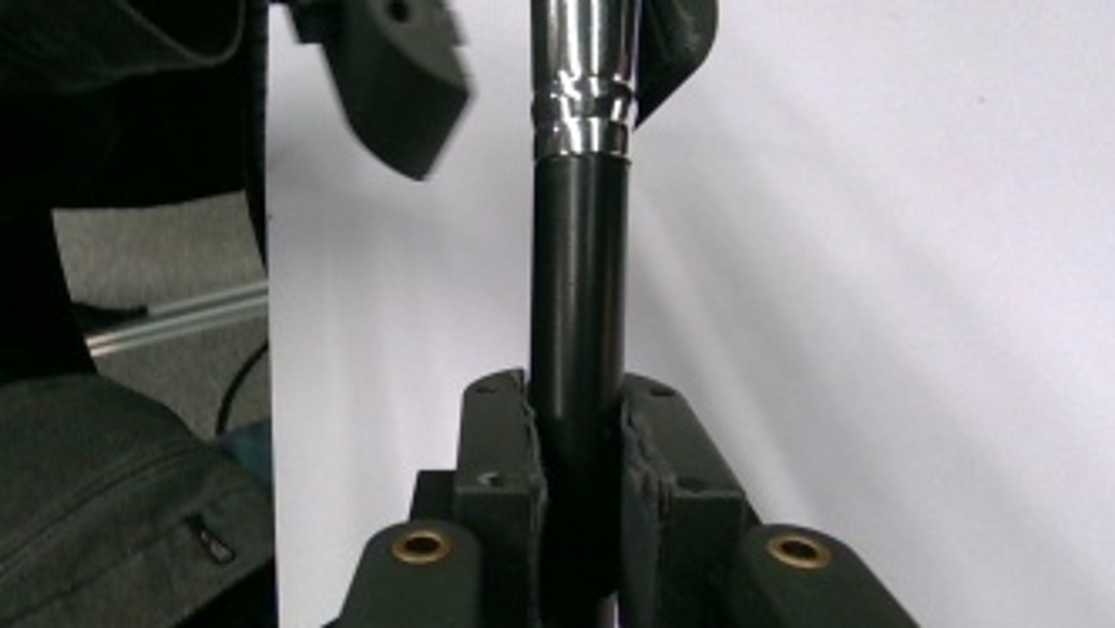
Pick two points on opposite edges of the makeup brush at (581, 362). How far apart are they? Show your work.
True size ≈ 1.1 cm
Edge pixels: (532, 362), (623, 362)
Size in pixels = 623 - 532 = 91 px
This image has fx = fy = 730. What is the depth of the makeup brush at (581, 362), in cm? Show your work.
Distance from the camera = focal length * true size / size in pixels = 730 * 1.1 / 91 = 8.8 cm
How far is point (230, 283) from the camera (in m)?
1.366
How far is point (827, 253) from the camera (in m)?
0.248
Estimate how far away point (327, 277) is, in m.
0.280
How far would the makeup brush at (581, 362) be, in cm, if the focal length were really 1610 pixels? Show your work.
Distance from the camera = focal length * true size / size in pixels = 1610 * 1.1 / 91 = 19.5 cm
